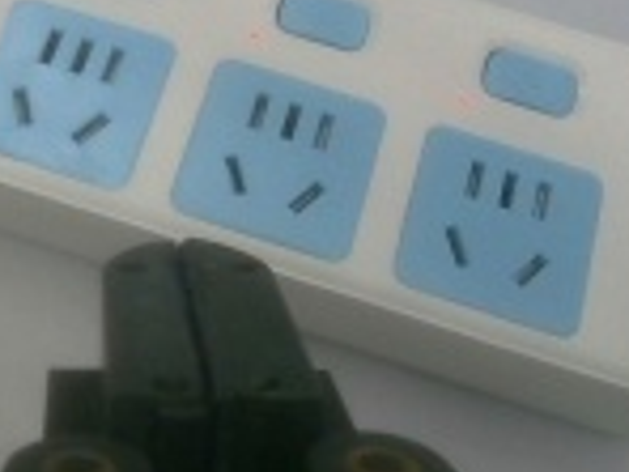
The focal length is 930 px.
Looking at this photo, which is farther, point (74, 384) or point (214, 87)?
point (214, 87)

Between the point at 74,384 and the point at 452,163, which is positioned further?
the point at 452,163

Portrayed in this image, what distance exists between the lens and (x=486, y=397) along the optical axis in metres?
0.202

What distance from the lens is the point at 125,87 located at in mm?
174

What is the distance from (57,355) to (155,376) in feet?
0.343

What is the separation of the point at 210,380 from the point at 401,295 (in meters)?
0.090

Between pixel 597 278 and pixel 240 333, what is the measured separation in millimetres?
106

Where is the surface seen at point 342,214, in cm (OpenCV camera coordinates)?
(0.4, -0.4, 17.5)

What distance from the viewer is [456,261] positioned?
17.7cm

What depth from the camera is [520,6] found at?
240 mm

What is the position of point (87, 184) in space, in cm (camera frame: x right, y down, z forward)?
(-4.2, -0.9, 16.6)

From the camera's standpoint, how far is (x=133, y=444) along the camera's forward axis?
81 millimetres

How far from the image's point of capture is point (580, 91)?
0.197 m

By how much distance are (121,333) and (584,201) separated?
0.119 m

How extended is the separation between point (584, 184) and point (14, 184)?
107 mm

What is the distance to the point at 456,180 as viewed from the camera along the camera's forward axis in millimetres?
183

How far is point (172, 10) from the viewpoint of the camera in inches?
7.21

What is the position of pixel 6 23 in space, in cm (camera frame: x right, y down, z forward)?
(-6.0, -4.2, 17.3)

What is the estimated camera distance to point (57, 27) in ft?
0.576
